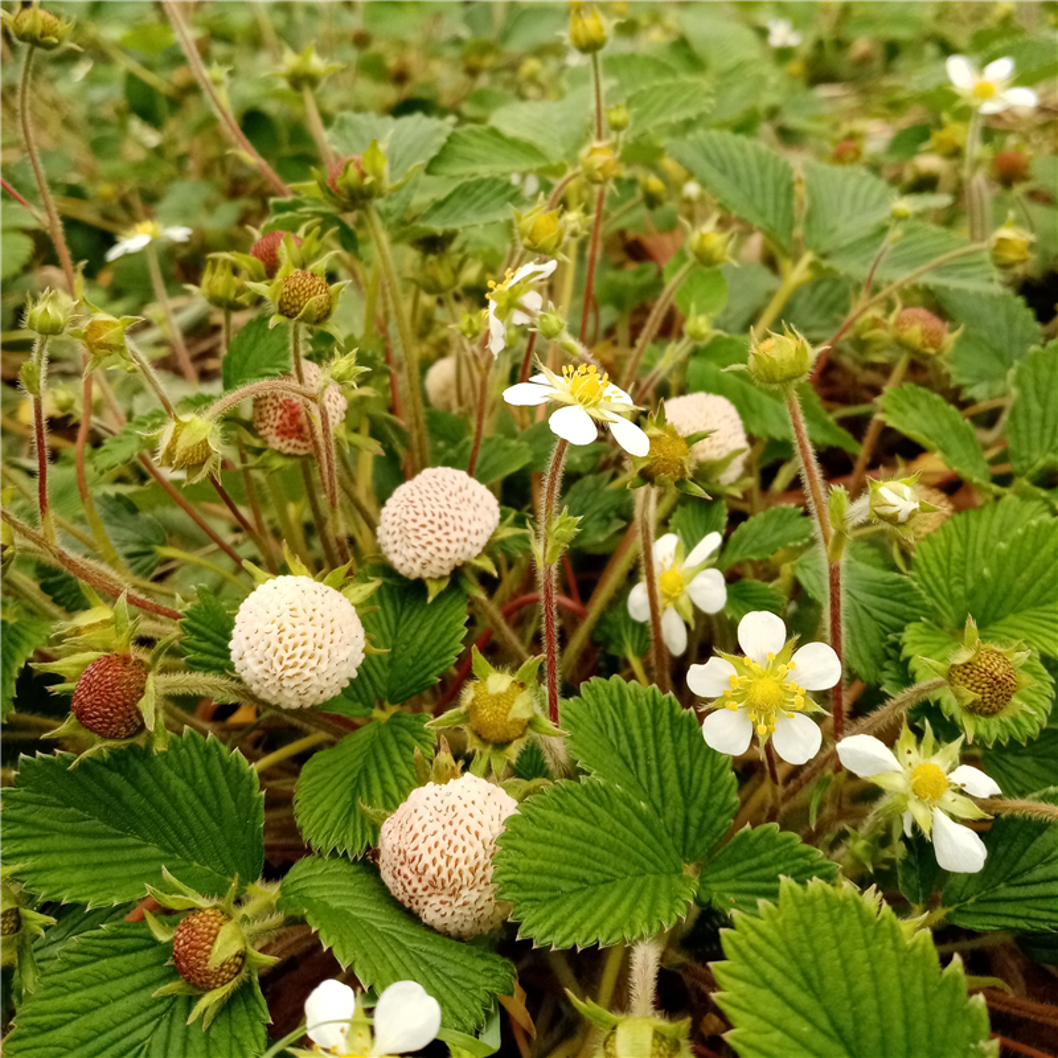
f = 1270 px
Assess if the white flower at column 926, row 791 is at a larger distance from the camera than the green stem at column 406, row 345. Answer yes or no.
No.
Tell me the distance from the viewpoint to the yellow-green young leaf at column 393, row 940.
0.153 meters.
What is the distance between the camera and the green unopened bud at column 780, row 359?
0.162 meters.
Could you estimate how far the point at column 944, row 795 is from the camera?
0.154 meters.
Find the depth of the point at column 35, row 21.
0.206 meters.
Could you tell me how far apart the green unopened bud at column 780, row 359 and the white flower at column 926, row 791 really are?
0.056 meters.
Find which of the point at column 240, row 356 and the point at column 192, row 836 lies farther from the camera.
The point at column 240, row 356.
